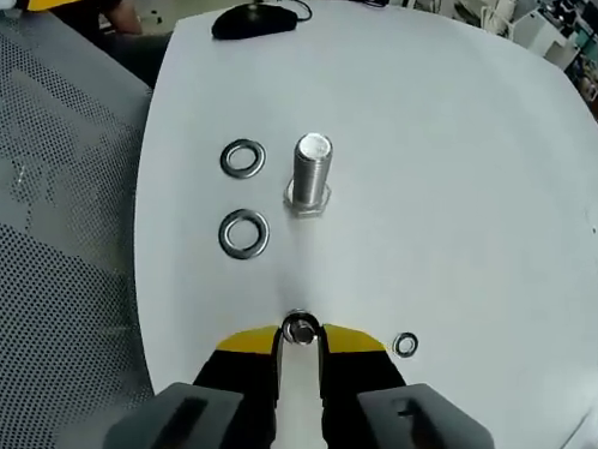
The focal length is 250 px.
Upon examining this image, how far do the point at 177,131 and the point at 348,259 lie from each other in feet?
0.599

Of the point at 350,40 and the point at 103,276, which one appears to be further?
the point at 350,40

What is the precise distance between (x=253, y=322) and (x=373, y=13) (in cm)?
45.0

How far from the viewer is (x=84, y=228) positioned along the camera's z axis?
149 mm

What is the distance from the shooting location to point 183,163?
190 mm

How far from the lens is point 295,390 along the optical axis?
5.59 inches

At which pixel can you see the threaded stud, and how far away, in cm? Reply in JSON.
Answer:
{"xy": [309, 175], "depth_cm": 13.2}

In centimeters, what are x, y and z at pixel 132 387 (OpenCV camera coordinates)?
(-13.5, 13.6, 14.3)

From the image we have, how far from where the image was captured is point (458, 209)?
0.186 metres

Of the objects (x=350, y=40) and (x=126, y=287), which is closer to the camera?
(x=126, y=287)

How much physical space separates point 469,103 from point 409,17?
0.736 ft

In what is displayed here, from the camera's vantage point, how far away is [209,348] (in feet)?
0.487

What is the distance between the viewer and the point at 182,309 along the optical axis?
0.156 m

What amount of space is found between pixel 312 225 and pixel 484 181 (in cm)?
17.9

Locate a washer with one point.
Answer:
(299, 330)

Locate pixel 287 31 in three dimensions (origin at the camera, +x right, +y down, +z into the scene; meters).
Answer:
(-0.013, -0.246, 0.257)

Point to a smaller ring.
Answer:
(405,346)

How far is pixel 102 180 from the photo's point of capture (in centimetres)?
17.4

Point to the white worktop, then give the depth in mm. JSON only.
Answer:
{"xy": [466, 171], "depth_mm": 199}

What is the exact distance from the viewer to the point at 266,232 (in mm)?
174

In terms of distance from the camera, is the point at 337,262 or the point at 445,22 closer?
the point at 337,262
